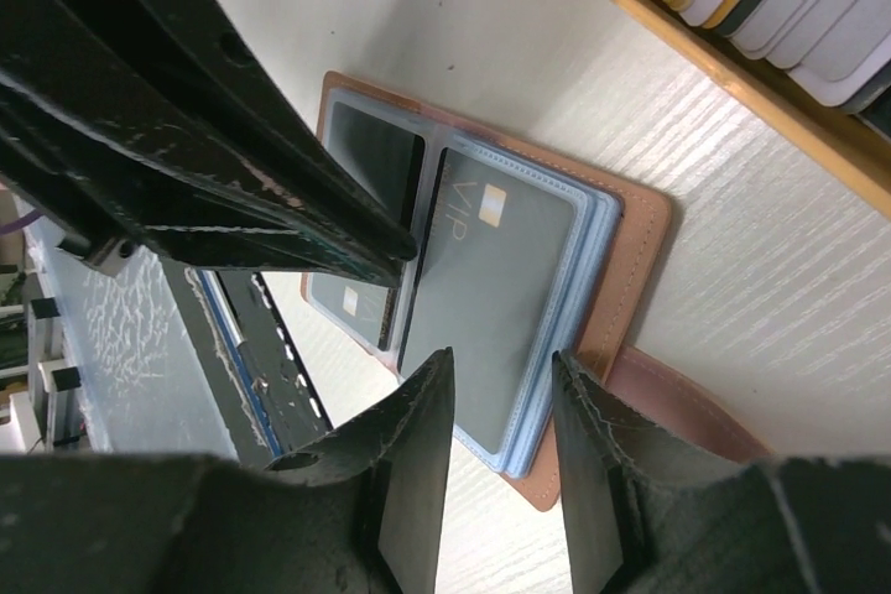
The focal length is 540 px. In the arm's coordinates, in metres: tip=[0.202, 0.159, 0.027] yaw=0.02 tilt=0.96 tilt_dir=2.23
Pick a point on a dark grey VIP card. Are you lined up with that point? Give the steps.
Dark grey VIP card: pixel (500, 229)
Spot straight below the gripper: (531, 349)
Offset right in the picture ≈ -0.010 m
Offset up in the picture ≈ 0.035 m
Picture right, in the arm's axes = (cos(yaw), sin(yaw)) = (cos(0.02), sin(0.02)) = (1.000, 0.020)
Picture up, in the arm's axes = (-sin(yaw), cos(yaw)) = (-0.020, 1.000)
Move = offset right · picture right + offset up · picture up = -0.010 · (1.000, 0.020) + 0.035 · (-0.020, 1.000) = (-0.011, 0.035) m
Target = tip + move = (0.202, 0.159) + (-0.011, 0.035) = (0.191, 0.194) m
Distance to move = √((-0.011)² + 0.035²) = 0.037 m
Lined up (within 0.02 m)? 0.037 ≥ 0.02, so no
